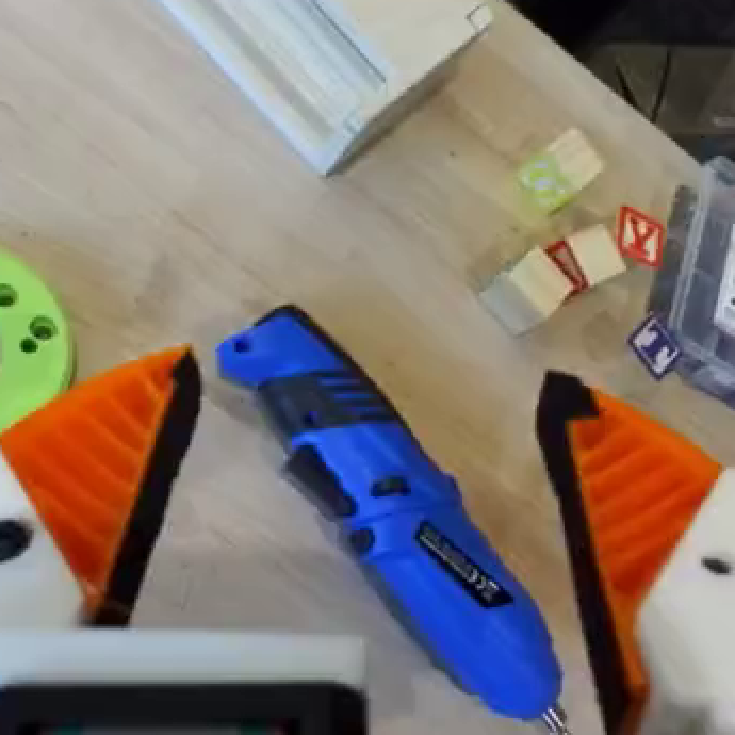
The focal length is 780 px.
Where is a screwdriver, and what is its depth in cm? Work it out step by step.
Position in the image: (397, 527)
Edges: (351, 553), (451, 477)
Size in pixels = √((451 − 351)² + (553 − 477)²) = 126 px
Physical size ≈ 5.2 cm
Depth = focal length × physical size ÷ size in pixels = 780 × 5.2 ÷ 126 = 32.2 cm
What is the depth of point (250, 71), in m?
0.38
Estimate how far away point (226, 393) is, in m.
0.34
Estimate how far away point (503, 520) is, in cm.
37.9
